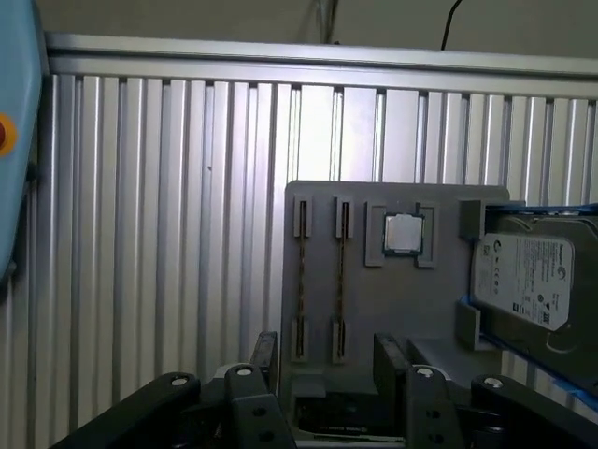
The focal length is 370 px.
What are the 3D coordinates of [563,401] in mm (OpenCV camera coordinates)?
(255, 167, 352)

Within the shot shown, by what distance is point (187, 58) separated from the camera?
1.107 feet

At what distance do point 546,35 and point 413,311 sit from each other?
0.936 feet

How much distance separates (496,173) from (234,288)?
266 mm

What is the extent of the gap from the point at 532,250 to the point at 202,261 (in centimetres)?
26.7

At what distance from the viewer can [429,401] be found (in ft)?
0.296

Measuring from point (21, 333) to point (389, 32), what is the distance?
450 millimetres

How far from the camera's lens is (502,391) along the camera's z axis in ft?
0.329

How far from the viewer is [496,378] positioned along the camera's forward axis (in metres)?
0.107

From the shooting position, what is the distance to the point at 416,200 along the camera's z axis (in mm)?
333

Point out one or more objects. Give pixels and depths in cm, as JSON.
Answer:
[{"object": "chip", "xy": [402, 233], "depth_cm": 32.4}, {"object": "gray holder", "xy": [439, 310], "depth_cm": 33.9}, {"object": "ram", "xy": [341, 282], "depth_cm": 33.4}, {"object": "hard drive", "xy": [523, 275], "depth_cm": 26.1}, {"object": "like stick", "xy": [301, 282], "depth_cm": 33.4}]

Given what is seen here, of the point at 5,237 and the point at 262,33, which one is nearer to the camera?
the point at 5,237

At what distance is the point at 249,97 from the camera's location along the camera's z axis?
1.114ft

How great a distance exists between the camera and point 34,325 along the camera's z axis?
346 millimetres

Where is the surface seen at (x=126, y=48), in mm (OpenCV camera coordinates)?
(-157, -163, 332)

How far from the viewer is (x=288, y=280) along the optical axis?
33.7 cm
